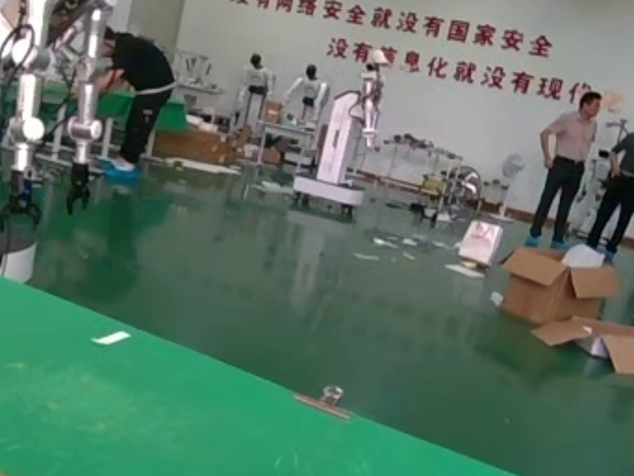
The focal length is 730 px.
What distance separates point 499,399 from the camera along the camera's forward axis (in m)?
2.622

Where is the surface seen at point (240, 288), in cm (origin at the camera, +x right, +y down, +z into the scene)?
(-34.7, 22.4, 323.7)

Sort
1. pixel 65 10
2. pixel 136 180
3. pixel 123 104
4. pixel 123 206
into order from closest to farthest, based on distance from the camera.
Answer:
pixel 65 10 < pixel 123 206 < pixel 136 180 < pixel 123 104

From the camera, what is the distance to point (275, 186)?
19.708 ft

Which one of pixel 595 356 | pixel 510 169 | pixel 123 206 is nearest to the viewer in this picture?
pixel 595 356

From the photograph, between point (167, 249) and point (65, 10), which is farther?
point (167, 249)

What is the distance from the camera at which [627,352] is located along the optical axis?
10.574ft

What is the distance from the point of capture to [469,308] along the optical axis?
3718mm

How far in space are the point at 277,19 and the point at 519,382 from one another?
4.648 metres

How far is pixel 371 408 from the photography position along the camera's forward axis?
7.625 feet

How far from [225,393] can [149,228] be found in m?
3.183

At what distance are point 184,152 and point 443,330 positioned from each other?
3746mm

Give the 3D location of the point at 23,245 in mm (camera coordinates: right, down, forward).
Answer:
(-962, 24, 2310)

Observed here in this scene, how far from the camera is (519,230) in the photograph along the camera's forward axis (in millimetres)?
5774

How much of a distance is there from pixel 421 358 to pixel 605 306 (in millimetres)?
1805

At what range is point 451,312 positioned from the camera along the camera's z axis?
3581 mm

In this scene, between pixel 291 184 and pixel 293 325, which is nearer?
pixel 293 325

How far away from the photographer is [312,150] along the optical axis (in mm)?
6367

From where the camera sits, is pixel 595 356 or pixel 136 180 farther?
pixel 136 180

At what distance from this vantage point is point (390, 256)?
4470mm

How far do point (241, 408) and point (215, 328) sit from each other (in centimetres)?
189.8

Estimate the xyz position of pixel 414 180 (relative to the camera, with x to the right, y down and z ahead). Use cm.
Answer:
(81.6, -48.8, 626.9)

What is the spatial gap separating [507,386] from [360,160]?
3569 mm
